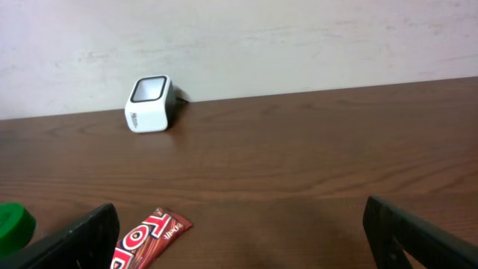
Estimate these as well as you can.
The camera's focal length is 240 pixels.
Estimate the straight-line distance from the gripper tips to the white cube scanner. Answer: 42.3 centimeters
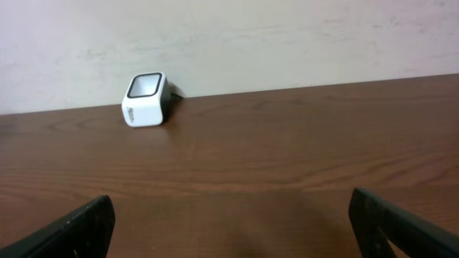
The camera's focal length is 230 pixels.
Estimate the straight-line distance from the gripper tips to the white cube scanner. Answer: 42.4 centimeters
